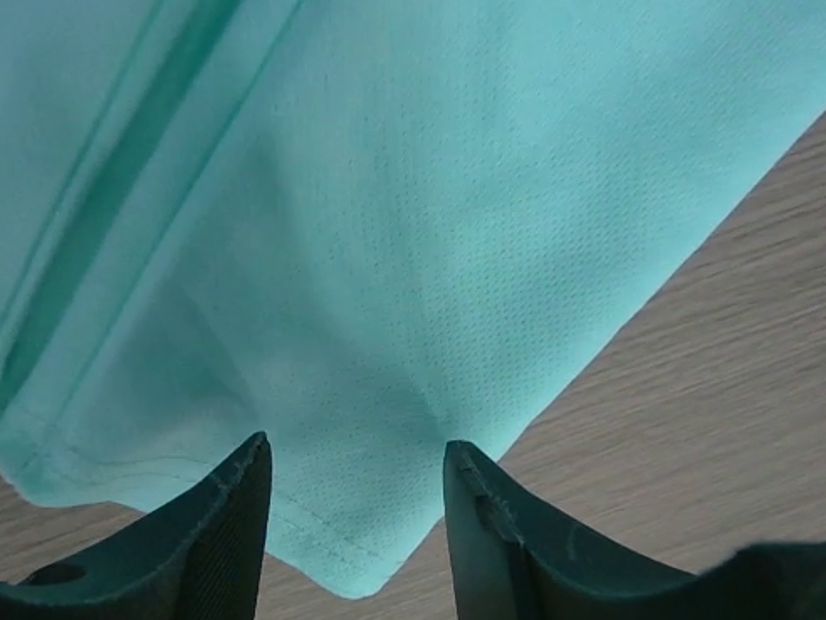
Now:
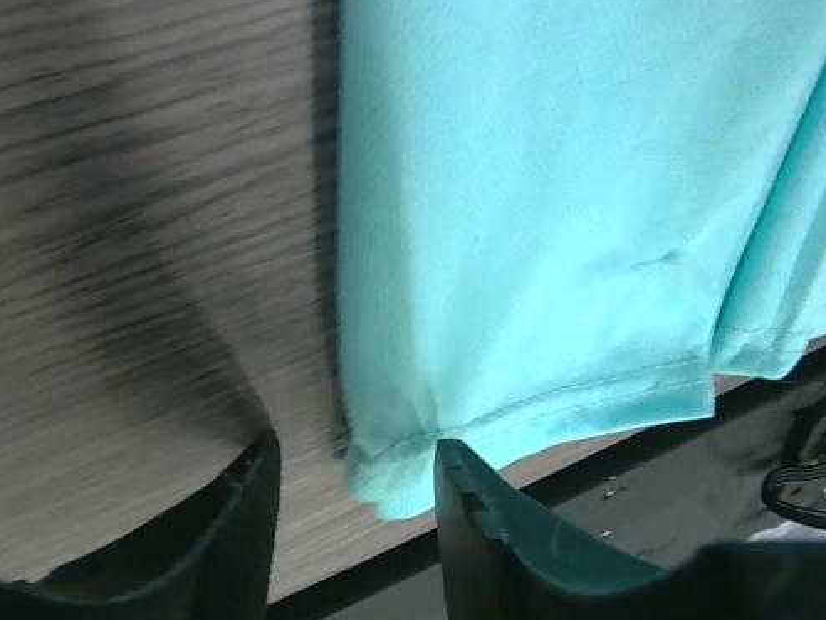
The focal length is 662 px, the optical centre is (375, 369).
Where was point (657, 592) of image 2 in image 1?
on the gripper
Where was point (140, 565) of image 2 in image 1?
on the gripper
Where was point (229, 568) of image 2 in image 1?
on the gripper
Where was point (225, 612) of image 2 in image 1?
on the gripper
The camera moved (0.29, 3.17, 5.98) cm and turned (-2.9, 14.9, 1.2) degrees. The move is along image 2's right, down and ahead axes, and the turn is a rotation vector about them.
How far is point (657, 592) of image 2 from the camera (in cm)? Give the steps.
In image 1: it moves with the camera, so can't triangulate
Depth ≈ 4.2 cm
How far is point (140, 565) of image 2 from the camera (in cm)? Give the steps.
In image 1: it moves with the camera, so can't triangulate
Depth ≈ 7.8 cm
